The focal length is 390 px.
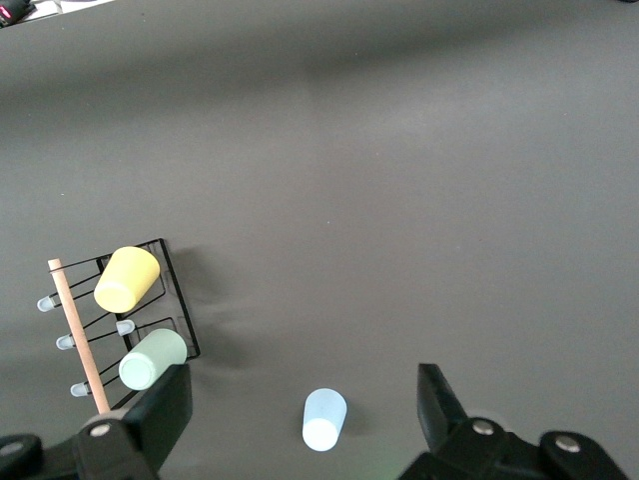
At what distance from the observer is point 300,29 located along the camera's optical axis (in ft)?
2.036

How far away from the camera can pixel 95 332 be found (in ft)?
2.406

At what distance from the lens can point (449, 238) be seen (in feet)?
2.096

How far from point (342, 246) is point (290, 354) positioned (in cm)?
21.9

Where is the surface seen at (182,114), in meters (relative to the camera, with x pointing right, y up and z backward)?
(-0.240, 0.218, -0.660)

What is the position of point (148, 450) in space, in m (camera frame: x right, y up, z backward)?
(-0.053, -0.064, -0.117)

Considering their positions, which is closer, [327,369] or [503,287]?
[503,287]

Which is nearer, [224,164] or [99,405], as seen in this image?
[99,405]

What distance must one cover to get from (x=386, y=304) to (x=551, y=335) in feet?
0.914

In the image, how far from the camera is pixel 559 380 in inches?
25.61

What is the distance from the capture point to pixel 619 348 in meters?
0.633

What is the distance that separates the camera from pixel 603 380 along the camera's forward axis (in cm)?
64.2

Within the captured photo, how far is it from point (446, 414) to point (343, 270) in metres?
0.551

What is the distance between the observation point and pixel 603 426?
2.142ft

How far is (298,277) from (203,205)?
0.685ft

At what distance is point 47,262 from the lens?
725 millimetres

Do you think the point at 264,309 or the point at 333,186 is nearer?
the point at 333,186

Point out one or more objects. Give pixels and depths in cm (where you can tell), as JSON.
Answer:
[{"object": "pale green cup", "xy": [152, 359], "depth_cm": 55.9}, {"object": "black cup holder", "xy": [150, 300]}]
